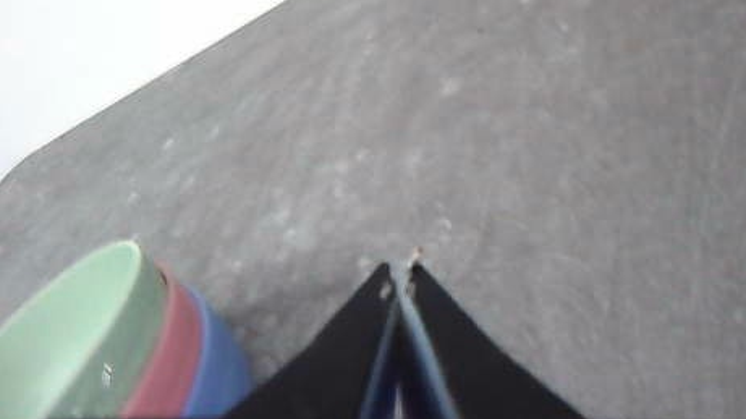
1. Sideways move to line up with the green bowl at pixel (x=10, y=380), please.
0.196 m to the left
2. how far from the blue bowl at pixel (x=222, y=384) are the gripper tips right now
0.211 m
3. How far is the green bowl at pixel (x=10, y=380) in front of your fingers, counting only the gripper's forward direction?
0.186 m
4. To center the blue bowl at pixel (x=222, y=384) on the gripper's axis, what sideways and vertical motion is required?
0.076 m to the left and 0.139 m down
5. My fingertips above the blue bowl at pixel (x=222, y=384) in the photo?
Yes
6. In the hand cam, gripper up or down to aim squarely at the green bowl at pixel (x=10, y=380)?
Down
